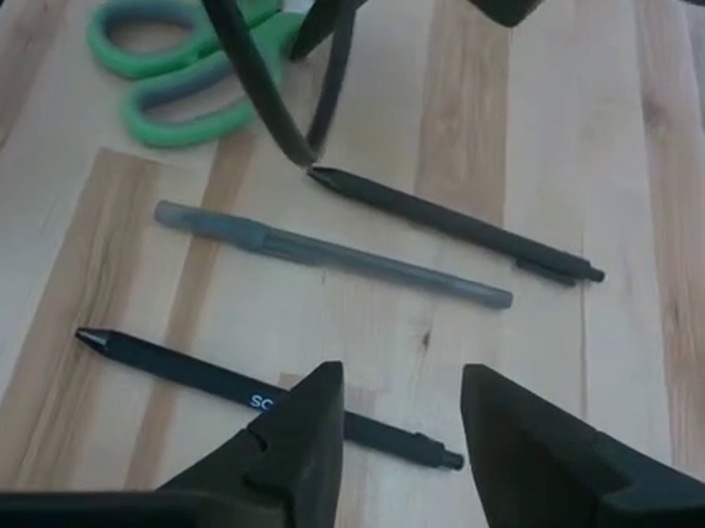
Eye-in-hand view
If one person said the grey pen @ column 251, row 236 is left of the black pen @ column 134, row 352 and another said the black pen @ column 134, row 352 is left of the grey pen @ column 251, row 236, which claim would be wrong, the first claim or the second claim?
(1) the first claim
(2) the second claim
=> 1
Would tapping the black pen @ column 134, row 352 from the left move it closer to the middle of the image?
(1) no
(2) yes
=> 2
